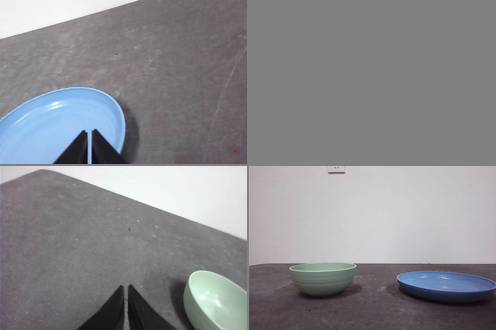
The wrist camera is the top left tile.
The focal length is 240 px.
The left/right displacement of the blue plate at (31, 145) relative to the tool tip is 8 centimetres to the left.
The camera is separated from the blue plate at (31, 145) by 32 centimetres.
